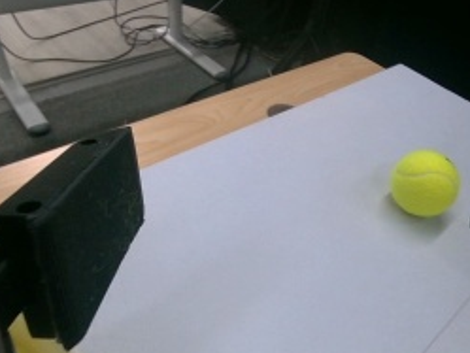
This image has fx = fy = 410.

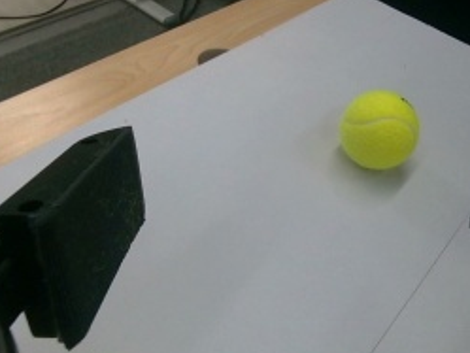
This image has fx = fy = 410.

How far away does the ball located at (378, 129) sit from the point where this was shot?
321 millimeters
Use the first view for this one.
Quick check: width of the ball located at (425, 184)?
65 millimeters
